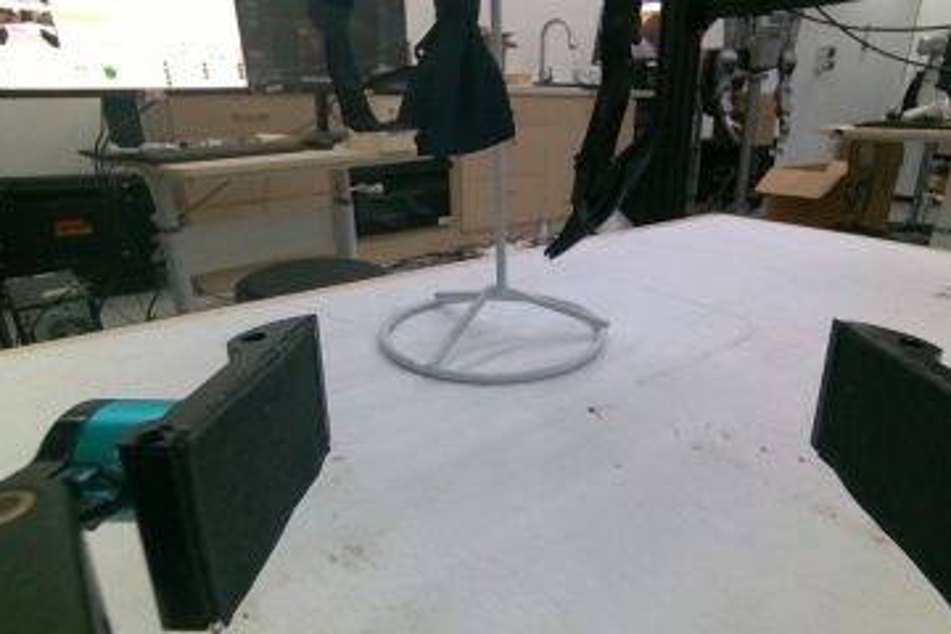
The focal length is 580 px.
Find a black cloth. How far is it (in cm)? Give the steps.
Position in the image: (455, 106)
Endpoints: (407, 88), (497, 65)
Apparent span = sqrt((497 - 407)^2 + (88 - 65)^2) = 93 px
Real span: about 3.8 cm
Depth = focal length * real span / apparent span = 580 * 3.8 / 93 = 23.7 cm
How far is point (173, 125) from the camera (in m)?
2.145
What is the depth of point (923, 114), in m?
1.947
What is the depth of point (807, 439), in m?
0.245
